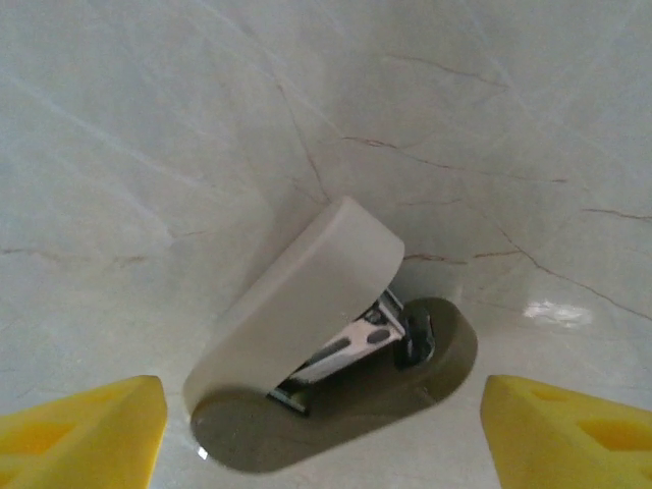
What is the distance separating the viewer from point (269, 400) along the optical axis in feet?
0.275

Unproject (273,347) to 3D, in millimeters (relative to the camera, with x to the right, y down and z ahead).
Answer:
(-9, 20, 79)

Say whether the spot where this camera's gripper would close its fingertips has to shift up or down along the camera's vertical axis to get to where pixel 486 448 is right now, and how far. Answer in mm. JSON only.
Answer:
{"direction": "down", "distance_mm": 27}

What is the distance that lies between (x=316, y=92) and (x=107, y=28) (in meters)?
0.043

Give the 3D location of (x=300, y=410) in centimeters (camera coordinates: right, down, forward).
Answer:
(-0.4, 3.6, 8.8)

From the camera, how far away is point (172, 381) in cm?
12.3

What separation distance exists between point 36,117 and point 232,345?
0.221 ft

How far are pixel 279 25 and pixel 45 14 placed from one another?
4.7cm

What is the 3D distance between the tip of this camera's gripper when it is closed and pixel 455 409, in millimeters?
46

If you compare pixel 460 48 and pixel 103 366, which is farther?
pixel 103 366

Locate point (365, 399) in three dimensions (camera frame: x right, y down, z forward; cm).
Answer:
(0.9, 3.2, 8.3)

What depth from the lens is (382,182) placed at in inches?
3.42

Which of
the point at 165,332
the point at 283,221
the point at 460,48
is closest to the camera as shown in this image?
the point at 460,48

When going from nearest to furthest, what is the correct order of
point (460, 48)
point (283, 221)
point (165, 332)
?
point (460, 48) < point (283, 221) < point (165, 332)

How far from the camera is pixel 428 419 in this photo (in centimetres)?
11.8

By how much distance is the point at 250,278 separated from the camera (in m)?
0.102

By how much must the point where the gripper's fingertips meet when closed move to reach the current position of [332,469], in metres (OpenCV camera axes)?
(0.003, 0.040, 0.041)

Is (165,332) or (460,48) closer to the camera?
(460,48)

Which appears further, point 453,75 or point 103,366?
point 103,366

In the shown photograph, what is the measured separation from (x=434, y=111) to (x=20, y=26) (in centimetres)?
8.5

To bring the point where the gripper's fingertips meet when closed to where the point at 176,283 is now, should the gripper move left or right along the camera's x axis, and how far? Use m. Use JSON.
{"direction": "left", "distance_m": 0.039}

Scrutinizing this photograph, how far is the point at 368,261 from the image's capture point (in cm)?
7.2

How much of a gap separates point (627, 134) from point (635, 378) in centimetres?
6.6

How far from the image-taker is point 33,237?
0.341 ft

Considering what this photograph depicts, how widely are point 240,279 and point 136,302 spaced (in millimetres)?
32

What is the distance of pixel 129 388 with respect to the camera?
0.265 ft

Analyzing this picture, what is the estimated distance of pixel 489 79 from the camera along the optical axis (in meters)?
0.075
